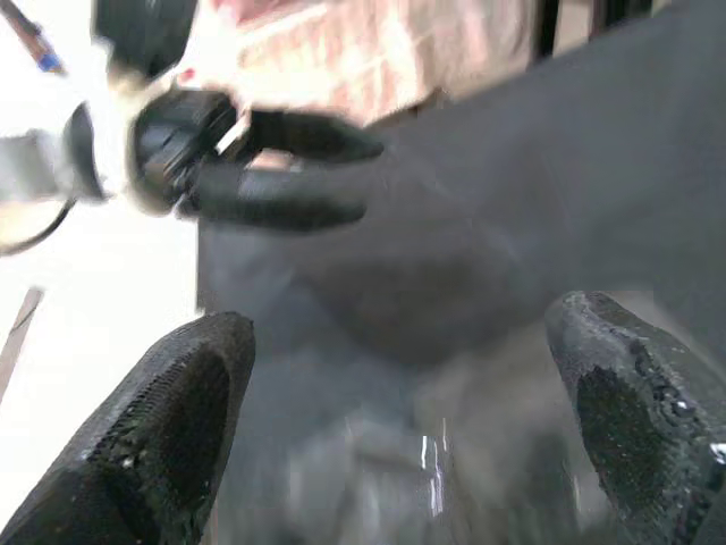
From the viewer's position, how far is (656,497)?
0.065 meters

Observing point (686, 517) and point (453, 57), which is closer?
point (686, 517)

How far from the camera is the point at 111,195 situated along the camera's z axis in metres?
0.204

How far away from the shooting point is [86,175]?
20.2 centimetres

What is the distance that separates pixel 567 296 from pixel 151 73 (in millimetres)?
189

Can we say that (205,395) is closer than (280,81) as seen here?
Yes

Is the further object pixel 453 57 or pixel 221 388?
pixel 453 57

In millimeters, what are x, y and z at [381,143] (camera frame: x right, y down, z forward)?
(9, -64, 239)

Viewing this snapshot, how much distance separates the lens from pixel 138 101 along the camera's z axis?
0.641 feet

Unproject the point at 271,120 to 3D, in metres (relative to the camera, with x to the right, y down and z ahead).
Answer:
(-0.048, -0.075, 0.235)

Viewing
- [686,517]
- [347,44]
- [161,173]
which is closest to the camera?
[686,517]

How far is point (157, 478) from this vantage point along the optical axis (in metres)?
0.063

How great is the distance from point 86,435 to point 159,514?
0.015m

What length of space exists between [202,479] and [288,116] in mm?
195

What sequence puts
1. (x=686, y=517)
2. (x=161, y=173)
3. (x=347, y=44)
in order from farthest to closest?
(x=347, y=44) → (x=161, y=173) → (x=686, y=517)

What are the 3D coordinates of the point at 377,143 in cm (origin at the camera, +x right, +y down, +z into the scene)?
(0.6, -6.4, 23.7)

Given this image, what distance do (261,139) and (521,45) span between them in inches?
28.69

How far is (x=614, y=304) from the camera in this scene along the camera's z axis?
0.292 ft

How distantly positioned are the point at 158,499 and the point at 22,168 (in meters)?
0.198

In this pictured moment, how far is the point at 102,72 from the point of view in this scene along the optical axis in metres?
0.188

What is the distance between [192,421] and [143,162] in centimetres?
15.6

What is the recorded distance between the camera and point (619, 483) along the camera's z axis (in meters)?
0.073

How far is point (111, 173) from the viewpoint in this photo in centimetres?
19.7
